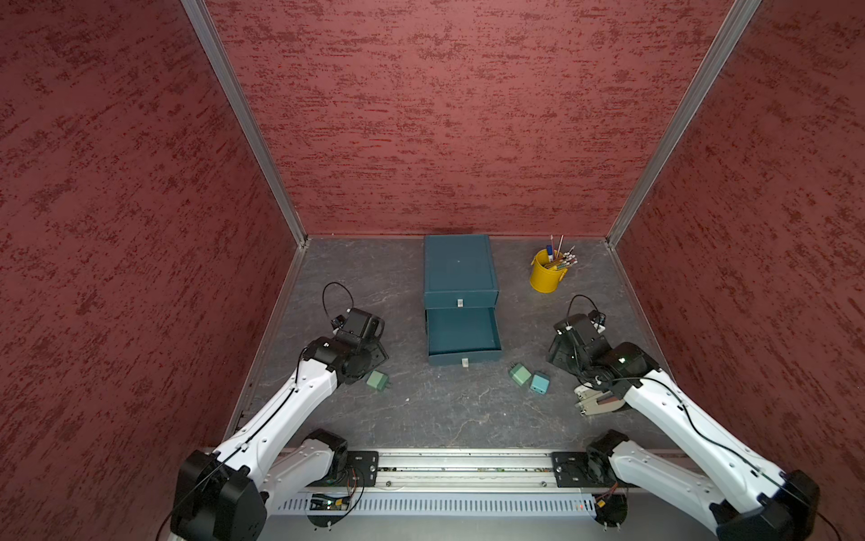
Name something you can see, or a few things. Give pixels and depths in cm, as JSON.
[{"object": "cyan blue plug", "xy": [540, 384], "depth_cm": 86.7}, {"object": "upper teal drawer", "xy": [442, 299], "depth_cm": 82.8}, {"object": "pens in cup", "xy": [562, 259], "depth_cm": 95.1}, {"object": "dark teal drawer cabinet", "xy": [464, 302], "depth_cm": 83.1}, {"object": "dark green plug", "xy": [377, 379], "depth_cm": 86.8}, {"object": "yellow pen cup", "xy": [544, 280], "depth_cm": 103.9}]
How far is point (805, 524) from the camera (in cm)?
40.0
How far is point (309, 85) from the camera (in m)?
0.852
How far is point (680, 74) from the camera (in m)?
0.834
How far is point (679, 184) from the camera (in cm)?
92.9
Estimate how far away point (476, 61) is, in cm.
80.0
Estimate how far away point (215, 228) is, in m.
0.806
